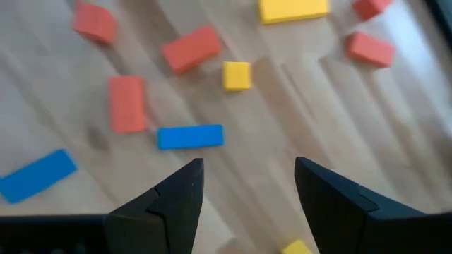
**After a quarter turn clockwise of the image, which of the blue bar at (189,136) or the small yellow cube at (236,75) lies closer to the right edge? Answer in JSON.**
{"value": "the small yellow cube"}

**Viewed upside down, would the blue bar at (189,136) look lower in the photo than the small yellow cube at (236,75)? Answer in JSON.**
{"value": "no"}

